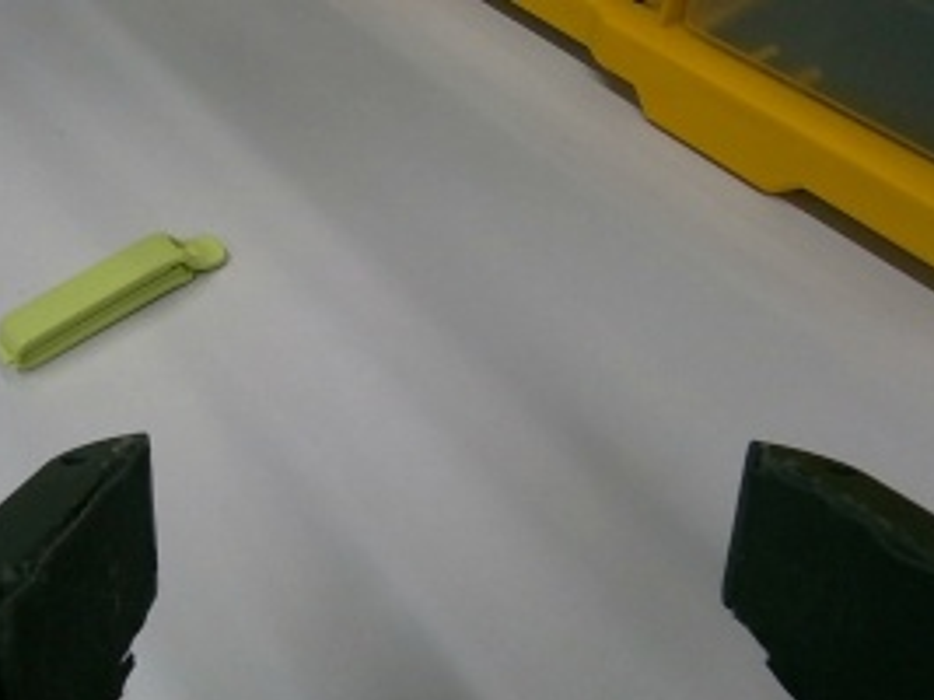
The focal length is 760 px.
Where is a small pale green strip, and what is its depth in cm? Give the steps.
Position in the image: (162, 260)
Edge pixels: (92, 266), (119, 315)
Size in pixels = √((119 − 92)² + (315 − 266)²) = 56 px
Real size ≈ 1.6 cm
Depth = focal length × real size ÷ size in pixels = 760 × 1.6 ÷ 56 = 21.7 cm
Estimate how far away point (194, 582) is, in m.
0.17
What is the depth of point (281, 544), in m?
0.17
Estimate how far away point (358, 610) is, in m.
0.16
